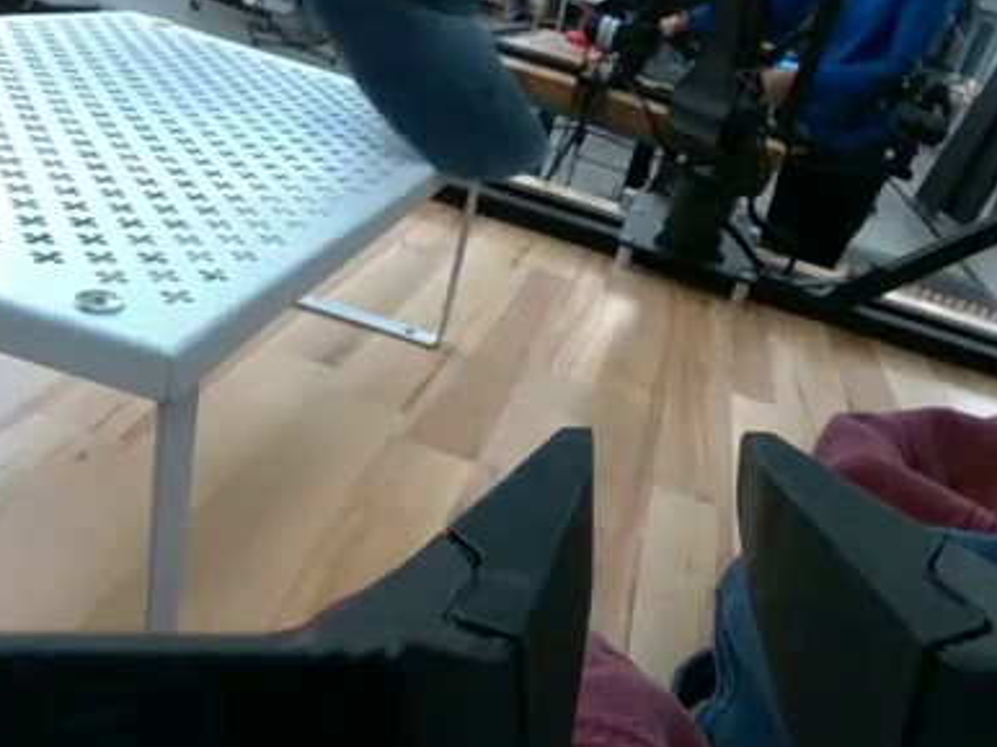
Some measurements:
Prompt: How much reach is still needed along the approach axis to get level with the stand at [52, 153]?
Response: About 0.158 m

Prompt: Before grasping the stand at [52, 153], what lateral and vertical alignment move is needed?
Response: Left: 0.175 m / up: 0.023 m

